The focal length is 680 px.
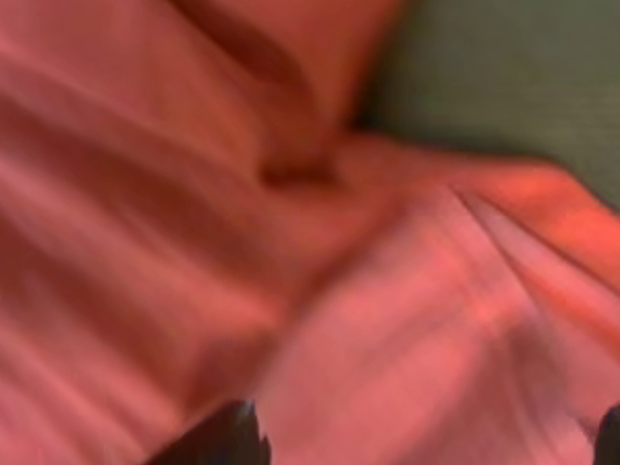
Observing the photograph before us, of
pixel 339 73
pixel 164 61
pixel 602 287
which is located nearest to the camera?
pixel 602 287

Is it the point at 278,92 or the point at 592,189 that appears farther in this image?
the point at 278,92

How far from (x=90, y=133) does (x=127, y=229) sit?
0.041m

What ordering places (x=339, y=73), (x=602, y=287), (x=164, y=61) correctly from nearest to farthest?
1. (x=602, y=287)
2. (x=339, y=73)
3. (x=164, y=61)

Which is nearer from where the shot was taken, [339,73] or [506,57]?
[506,57]

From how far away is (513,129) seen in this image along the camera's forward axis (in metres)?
0.203

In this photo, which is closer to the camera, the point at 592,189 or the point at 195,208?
the point at 592,189

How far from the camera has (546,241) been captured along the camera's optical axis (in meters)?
0.196

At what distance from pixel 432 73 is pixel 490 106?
0.90 inches

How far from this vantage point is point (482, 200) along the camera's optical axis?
0.667ft

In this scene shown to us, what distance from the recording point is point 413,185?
212 millimetres

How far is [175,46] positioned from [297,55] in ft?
0.167

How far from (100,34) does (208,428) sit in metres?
0.221

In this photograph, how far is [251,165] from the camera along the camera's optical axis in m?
0.237

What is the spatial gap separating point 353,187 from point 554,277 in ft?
0.231

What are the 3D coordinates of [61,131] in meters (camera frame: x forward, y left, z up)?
(0.274, 0.093, 0.039)

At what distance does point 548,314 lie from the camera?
0.637 feet

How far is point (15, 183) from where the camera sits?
28.2 cm

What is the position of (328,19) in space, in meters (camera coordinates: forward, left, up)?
(0.229, -0.007, 0.073)

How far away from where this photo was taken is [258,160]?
0.237 metres

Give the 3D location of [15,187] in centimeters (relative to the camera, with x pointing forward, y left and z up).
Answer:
(28.2, 11.1, 1.8)

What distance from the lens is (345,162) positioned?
0.225 m
